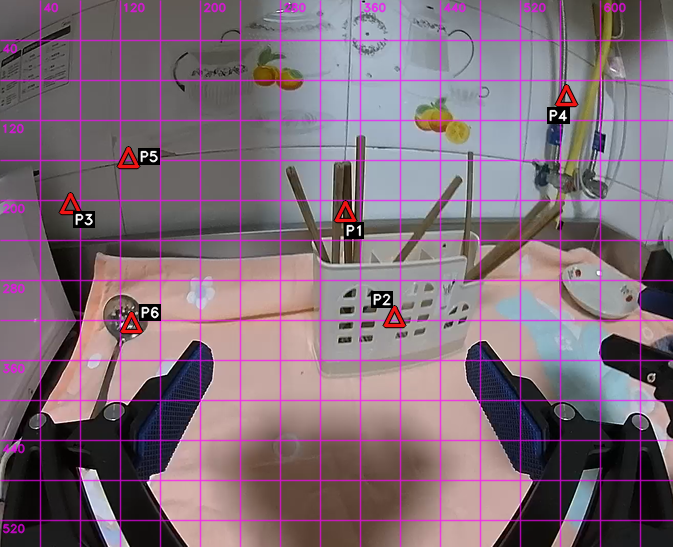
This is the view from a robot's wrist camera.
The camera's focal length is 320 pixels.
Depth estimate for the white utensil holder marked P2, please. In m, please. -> It's roughly 0.315 metres from the lens.
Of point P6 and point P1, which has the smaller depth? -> Point P1, by the look of it.
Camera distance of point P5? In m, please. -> Maybe 0.341 metres.
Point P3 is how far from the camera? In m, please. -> It's roughly 0.343 metres from the lens.
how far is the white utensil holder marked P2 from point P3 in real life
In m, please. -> Roughly 0.484 metres in a straight line.
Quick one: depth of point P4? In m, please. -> 0.411 metres.
